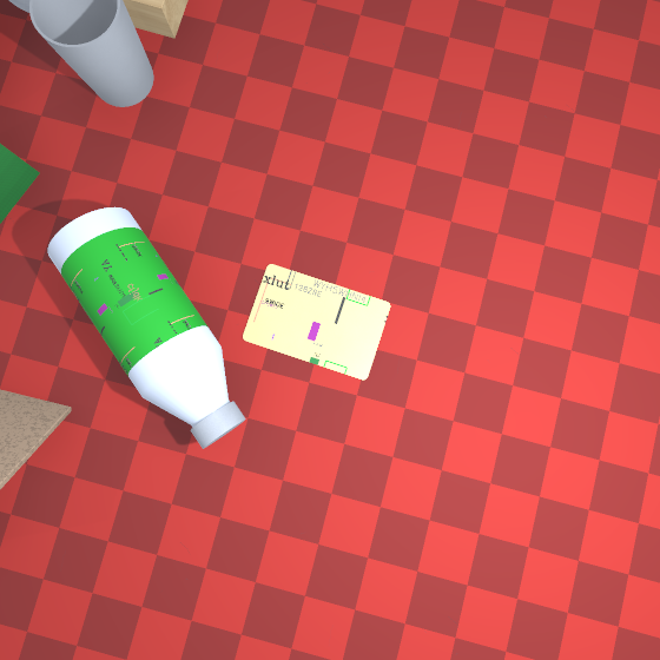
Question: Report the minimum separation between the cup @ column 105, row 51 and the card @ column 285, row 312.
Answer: 14 cm

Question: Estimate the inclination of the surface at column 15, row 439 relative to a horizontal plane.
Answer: 54°

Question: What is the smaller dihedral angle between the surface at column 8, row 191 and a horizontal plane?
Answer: 90°

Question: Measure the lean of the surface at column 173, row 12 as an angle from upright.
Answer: 0°

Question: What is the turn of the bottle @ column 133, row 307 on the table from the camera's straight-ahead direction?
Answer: 37°

